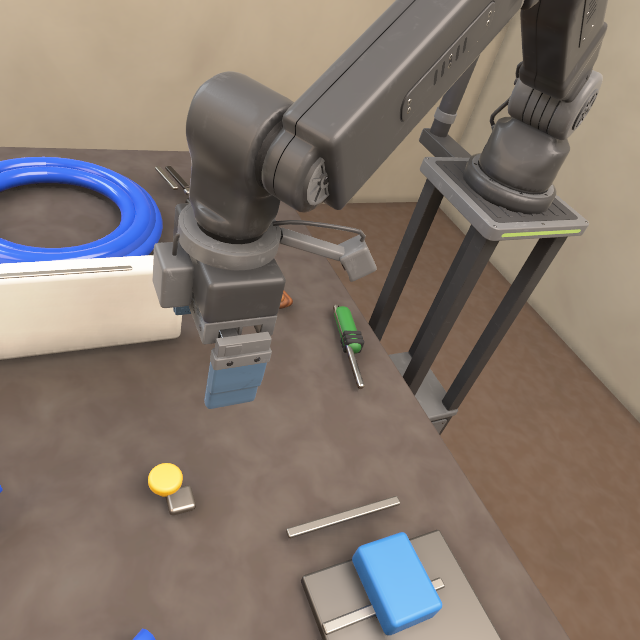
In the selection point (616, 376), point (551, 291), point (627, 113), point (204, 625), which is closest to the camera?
point (204, 625)

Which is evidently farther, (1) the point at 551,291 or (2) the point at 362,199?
(2) the point at 362,199

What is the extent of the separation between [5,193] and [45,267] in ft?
1.17

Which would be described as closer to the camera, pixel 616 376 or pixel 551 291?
pixel 616 376

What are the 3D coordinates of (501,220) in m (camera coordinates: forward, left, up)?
(0.741, -0.243, 0.133)

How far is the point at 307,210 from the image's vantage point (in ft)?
1.07

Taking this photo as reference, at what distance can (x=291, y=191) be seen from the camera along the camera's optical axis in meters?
0.30

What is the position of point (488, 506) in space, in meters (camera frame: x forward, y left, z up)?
(1.506, -0.457, -0.506)

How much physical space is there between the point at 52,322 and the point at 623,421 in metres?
1.88

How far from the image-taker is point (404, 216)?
2570 mm

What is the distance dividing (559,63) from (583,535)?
1.35m

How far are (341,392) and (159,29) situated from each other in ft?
5.00

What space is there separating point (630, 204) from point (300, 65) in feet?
4.04

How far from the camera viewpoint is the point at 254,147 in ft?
1.00

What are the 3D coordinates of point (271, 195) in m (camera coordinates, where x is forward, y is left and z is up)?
(0.352, 0.031, 0.079)

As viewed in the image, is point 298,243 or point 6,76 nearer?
point 298,243

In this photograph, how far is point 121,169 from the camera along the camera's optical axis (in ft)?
3.17

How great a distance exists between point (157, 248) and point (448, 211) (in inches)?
96.19

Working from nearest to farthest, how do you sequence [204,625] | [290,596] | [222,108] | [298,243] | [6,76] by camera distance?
1. [222,108]
2. [298,243]
3. [204,625]
4. [290,596]
5. [6,76]

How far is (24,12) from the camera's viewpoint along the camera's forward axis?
61.59 inches

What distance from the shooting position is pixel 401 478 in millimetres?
633

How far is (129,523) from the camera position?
523mm

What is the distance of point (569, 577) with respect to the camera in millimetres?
1407
